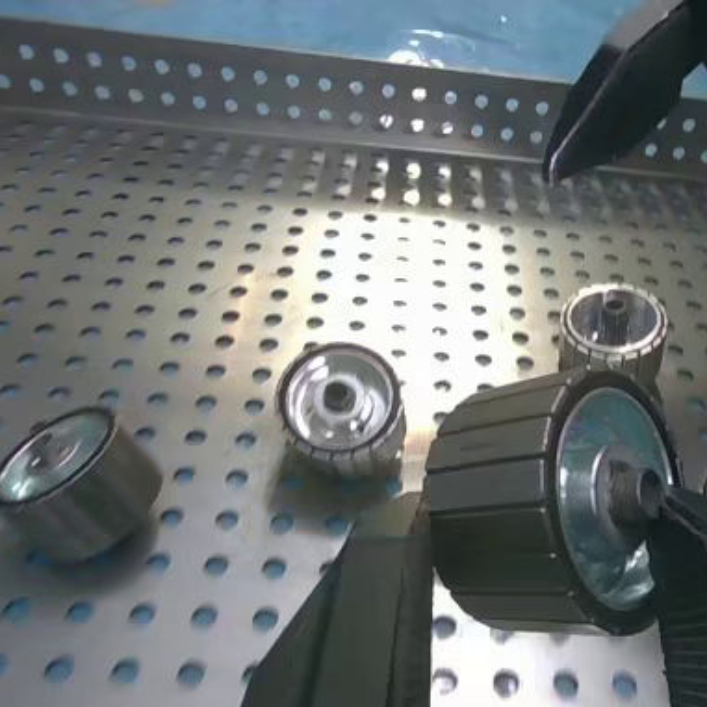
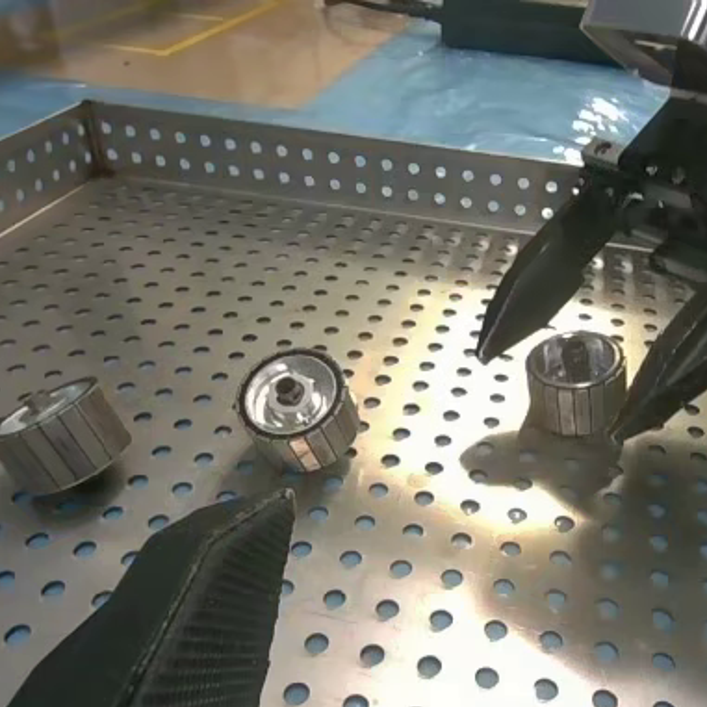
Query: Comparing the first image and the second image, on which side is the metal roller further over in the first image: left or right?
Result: left
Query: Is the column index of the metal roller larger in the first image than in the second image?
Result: no
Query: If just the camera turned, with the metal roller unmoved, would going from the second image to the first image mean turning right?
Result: yes
